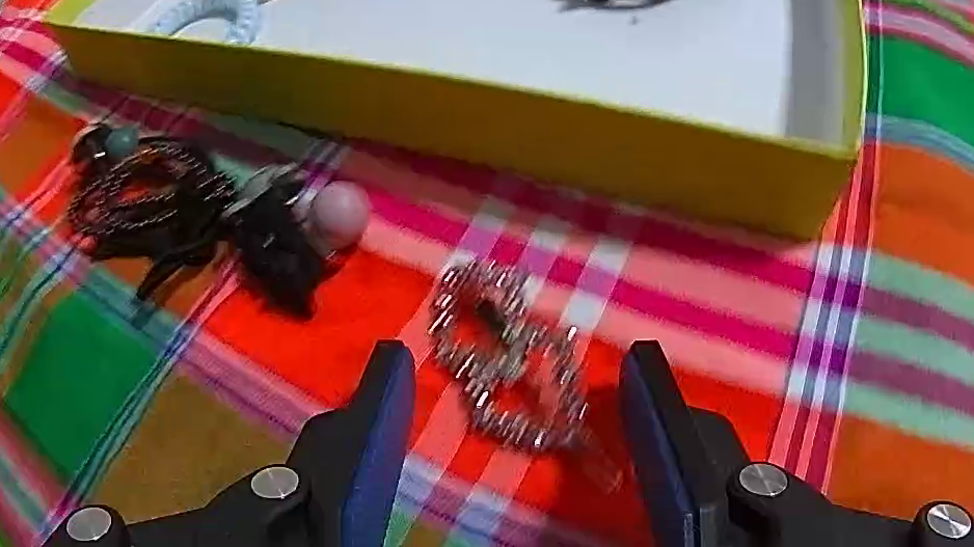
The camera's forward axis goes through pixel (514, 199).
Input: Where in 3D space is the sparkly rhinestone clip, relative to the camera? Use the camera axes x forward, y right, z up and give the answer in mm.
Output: (133, 0, -36)
